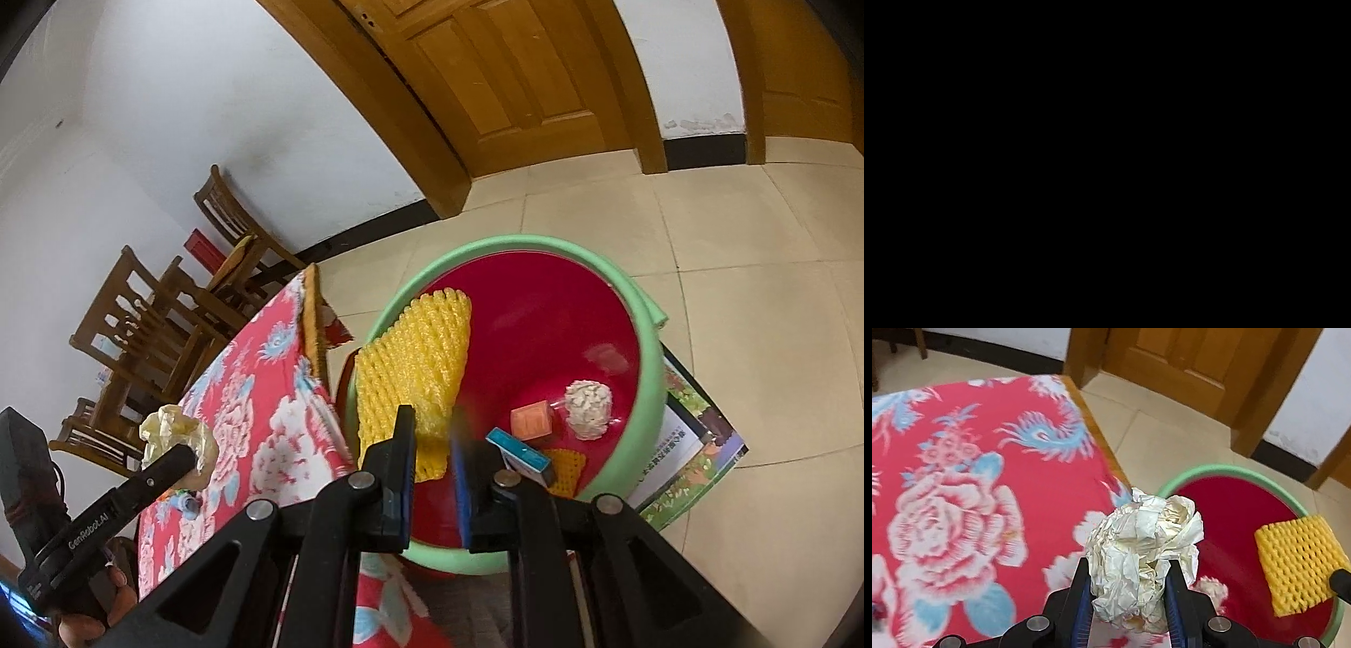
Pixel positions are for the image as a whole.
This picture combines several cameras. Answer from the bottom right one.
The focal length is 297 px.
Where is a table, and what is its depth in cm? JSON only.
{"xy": [957, 508], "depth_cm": 20.2}
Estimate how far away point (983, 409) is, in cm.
28.7
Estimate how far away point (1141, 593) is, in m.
0.105
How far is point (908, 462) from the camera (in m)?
0.214
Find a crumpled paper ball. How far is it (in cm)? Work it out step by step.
Position in the image: (1145, 554)
Opposite edges: (1128, 629), (1152, 495)
Span in pixels = √((1152 − 1128)² + (629 − 495)²) = 136 px
Actual span ≈ 5.4 cm
Distance from the camera = focal length × actual span / span in pixels = 297 × 5.4 / 136 = 11.8 cm
